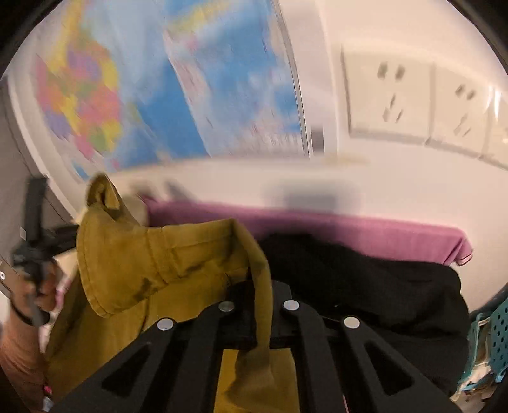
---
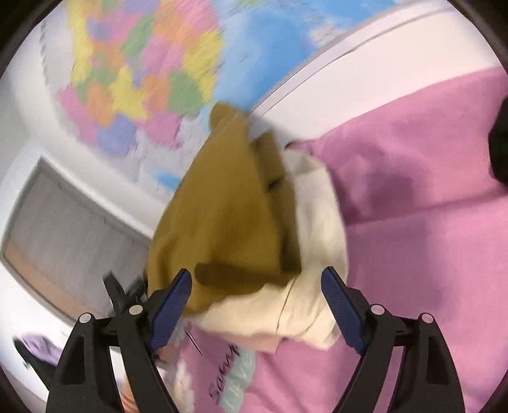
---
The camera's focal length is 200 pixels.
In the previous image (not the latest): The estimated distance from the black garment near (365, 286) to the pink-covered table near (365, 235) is 79 millimeters.
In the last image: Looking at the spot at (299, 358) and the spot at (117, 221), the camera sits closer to the spot at (299, 358).
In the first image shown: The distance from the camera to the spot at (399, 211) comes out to 205 millimeters.
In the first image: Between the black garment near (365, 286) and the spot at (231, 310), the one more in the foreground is the spot at (231, 310).
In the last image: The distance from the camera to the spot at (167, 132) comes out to 300 millimeters.
